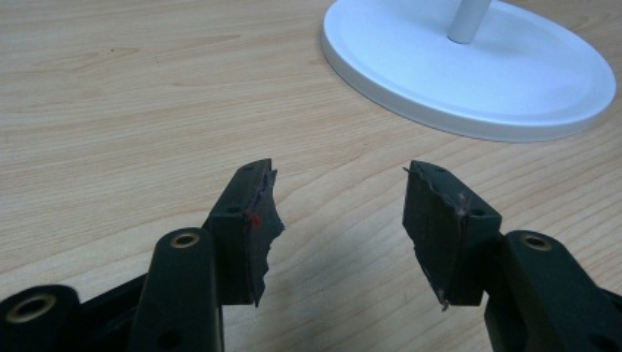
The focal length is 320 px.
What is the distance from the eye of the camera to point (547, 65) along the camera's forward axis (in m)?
0.224

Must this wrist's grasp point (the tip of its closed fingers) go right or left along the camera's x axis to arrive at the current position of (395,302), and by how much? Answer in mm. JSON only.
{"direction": "right", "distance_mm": 22}

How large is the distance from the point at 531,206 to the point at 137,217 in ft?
0.596

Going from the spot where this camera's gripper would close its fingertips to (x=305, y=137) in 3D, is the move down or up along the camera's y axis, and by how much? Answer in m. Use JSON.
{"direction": "up", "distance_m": 0.029}

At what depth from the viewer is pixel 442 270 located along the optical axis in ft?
0.264

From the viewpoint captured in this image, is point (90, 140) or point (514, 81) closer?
point (90, 140)

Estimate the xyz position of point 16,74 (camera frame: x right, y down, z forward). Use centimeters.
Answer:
(-18.0, -6.3, 19.3)

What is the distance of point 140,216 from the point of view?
5.32 inches

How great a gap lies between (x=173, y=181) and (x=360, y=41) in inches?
6.16

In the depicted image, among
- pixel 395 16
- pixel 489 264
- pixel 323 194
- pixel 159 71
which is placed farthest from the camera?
pixel 395 16

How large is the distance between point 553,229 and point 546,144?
0.063 metres

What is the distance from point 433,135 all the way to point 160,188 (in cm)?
14.6

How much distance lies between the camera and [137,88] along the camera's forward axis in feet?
0.629

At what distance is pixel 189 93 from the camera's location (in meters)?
0.192

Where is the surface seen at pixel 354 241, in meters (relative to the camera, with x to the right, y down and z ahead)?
(0.018, 0.027, 0.134)

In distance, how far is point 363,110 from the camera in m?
0.192

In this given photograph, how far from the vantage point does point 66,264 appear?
0.393 ft

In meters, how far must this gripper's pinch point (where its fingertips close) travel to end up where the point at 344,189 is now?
0.039

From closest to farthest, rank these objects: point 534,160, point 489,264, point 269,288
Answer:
point 489,264 < point 269,288 < point 534,160

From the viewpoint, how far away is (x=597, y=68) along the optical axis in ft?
0.732

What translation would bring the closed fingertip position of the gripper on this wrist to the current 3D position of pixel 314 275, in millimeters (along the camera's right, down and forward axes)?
(-8, 31, 10)

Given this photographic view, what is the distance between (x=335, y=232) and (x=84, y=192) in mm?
113

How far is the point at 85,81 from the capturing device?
19.3 centimetres

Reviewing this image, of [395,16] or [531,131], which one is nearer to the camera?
[531,131]

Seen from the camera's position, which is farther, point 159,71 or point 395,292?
point 159,71

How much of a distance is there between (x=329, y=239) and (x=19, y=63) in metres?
0.225

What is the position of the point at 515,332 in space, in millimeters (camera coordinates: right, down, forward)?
(41, 31, 63)
